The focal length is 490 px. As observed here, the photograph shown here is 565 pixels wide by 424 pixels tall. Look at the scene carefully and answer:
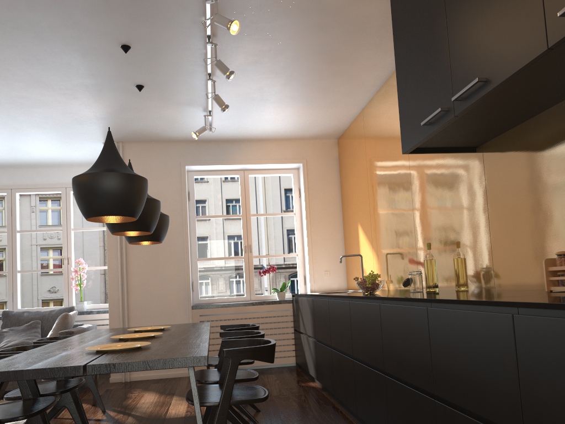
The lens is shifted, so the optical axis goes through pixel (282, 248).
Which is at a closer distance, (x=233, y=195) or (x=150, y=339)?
(x=150, y=339)

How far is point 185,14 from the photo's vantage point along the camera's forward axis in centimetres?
320

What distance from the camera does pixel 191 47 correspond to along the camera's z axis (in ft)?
11.9

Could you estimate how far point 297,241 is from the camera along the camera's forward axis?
6234 millimetres

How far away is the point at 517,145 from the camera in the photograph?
2.60 metres

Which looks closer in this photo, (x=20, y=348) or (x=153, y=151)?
(x=20, y=348)

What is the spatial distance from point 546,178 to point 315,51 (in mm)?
2123

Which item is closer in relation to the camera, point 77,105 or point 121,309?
point 77,105

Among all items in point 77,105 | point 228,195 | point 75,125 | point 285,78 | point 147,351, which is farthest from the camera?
point 228,195

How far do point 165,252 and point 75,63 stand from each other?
248 centimetres

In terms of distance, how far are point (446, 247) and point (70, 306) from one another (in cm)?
456

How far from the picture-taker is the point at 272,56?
384 cm

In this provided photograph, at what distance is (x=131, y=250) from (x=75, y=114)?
1646 mm

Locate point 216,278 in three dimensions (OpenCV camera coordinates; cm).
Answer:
(-765, 343, 5613)

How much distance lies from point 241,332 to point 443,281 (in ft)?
4.95

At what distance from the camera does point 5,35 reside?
332cm

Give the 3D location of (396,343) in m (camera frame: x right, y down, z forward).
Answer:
(0.60, 0.49, 2.55)

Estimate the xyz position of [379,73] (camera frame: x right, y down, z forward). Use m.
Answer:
(0.85, -1.54, 4.28)

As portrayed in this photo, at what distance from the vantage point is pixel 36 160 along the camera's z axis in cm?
635

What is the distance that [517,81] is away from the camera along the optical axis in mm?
1996

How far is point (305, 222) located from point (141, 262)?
2024 millimetres

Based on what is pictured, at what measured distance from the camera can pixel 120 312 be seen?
5.63m

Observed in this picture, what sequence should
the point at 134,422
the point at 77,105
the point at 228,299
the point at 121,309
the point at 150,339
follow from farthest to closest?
the point at 228,299, the point at 121,309, the point at 77,105, the point at 134,422, the point at 150,339
